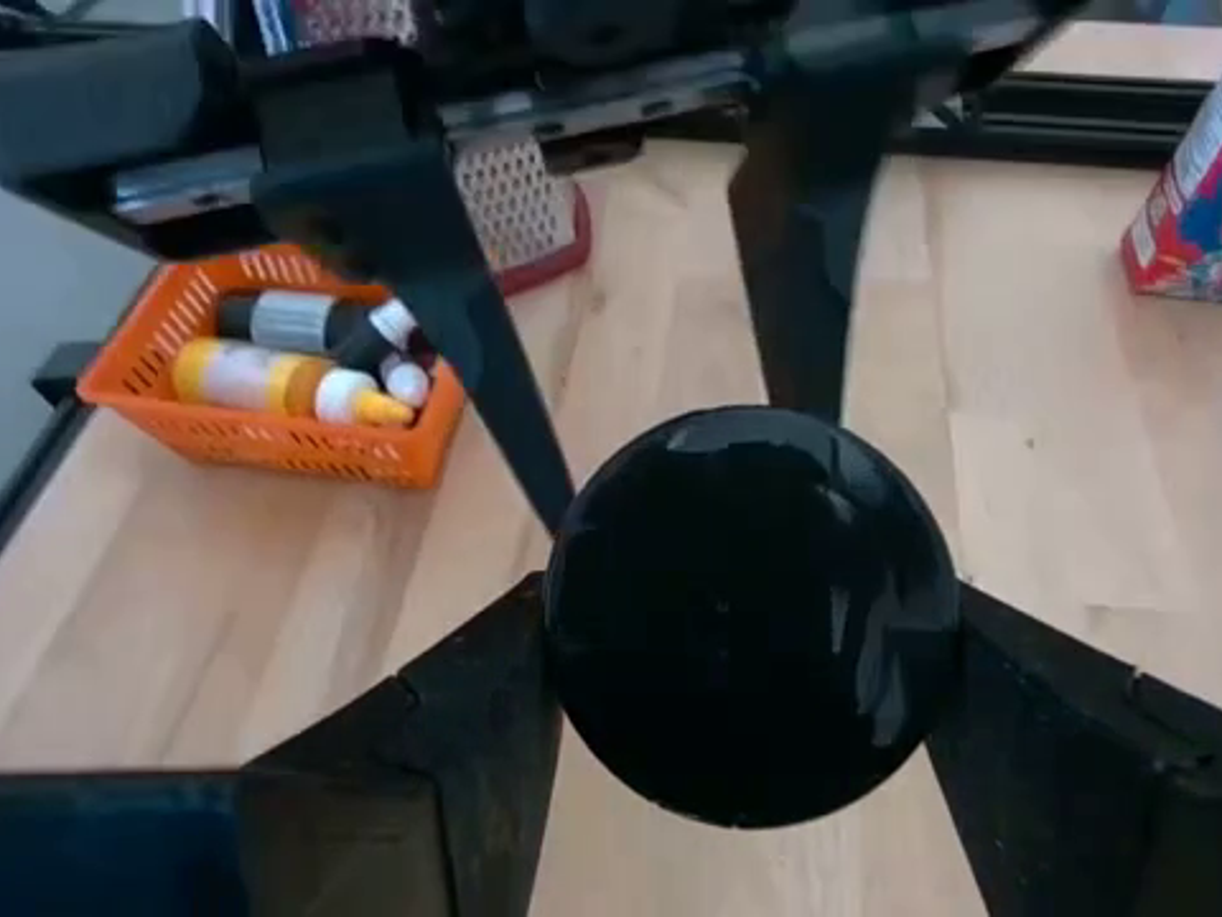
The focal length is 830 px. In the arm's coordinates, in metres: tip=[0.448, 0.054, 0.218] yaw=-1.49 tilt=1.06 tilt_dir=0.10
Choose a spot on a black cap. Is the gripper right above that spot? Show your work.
Black cap: pixel (749, 620)
Going straight down, the gripper lands at: (730, 602)
Error right in the image ≈ 0.001 m
Error up in the image ≈ -0.012 m
Image right, in the arm's axes = (cos(yaw), sin(yaw)) = (cos(-1.49), sin(-1.49)) = (0.081, -0.997)
Image up, in the arm's axes = (-sin(yaw), cos(yaw)) = (0.997, 0.081)
Move = error right · image right + error up · image up = 0.001 · (0.081, -0.997) + (-0.012) · (0.997, 0.081) = (-0.012, -0.002) m
Target = tip + move = (0.448, 0.054) + (-0.012, -0.002) = (0.436, 0.052) m
Distance to move = √((-0.012)² + (-0.002)²) = 0.012 m
Lined up (within 0.02 m)? 0.012 < 0.02, so yes
